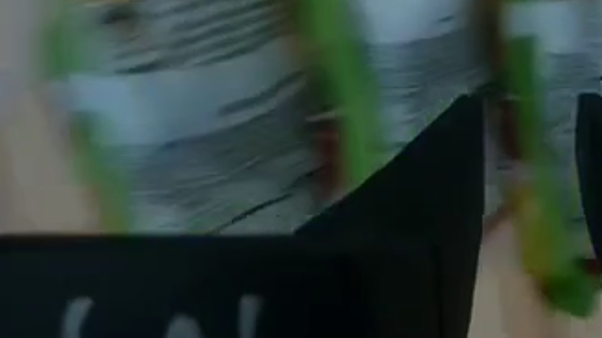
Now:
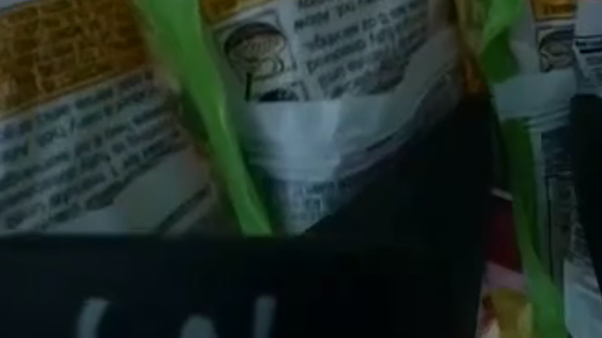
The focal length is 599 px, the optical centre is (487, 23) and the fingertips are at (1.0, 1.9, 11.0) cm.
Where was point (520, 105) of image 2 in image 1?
[530, 24]
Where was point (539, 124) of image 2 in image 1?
[544, 42]
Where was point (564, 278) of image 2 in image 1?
[565, 170]
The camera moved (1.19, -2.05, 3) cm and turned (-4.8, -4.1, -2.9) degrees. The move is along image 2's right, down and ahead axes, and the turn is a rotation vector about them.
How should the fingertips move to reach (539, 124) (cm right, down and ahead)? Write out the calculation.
Same point in image 1: (544, 42)
Lens distortion: small
Without the rotation = (544, 42) rotated by (4.8, 4.1, 2.9) degrees = (588, -4)
Disparity in y = -4 - 124 = -128 px
Pixels from centre = -4 - 23 = -27 px
Depth = (focal length * move down - pixels from centre * move ahead) / disparity = (599 * (-2.05) - (-27) * 3) / (-128) = (-1227.95 - (-81)) / (-128) = -1146.95 / (-128) = 9.0 cm
Right of the camera = (x - centre x) * depth / focal length = (539 - 487) * 9.0 / 599 = 0.8 cm
Down from the camera = (y - centre y) * depth / focal length = (124 - 23) * 9.0 / 599 = 1.5 cm
From the fingertips = (right, down, depth) - fingertips = (0.8, 1.5, 9.0) - (1.0, 1.9, 11.0) = (-0.2, -0.4, -2.0) cm
Would closing now pinch that exact spot? maybe
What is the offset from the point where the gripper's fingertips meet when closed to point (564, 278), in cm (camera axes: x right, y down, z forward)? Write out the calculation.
Same point in image 1: (565, 170)
Lens distortion: small
Without the rotation = (565, 170) rotated by (4.8, 4.1, 2.9) degrees = (601, 124)
Disparity in y = 124 - 278 = -154 px
Pixels from centre = 124 - 23 = 101 px
Depth = (focal length * move down - pixels from centre * move ahead) / disparity = (599 * (-2.05) - 101 * 3) / (-154) = (-1227.95 - 303) / (-154) = -1530.95 / (-154) = 9.9 cm
Right of the camera = (x - centre x) * depth / focal length = (564 - 487) * 9.9 / 599 = 1.3 cm
Down from the camera = (y - centre y) * depth / focal length = (278 - 23) * 9.9 / 599 = 4.2 cm
From the fingertips = (right, down, depth) - fingertips = (1.3, 4.2, 9.9) - (1.0, 1.9, 11.0) = (0.3, 2.3, -1.1) cm
Would closing now pinch that exact spot? no
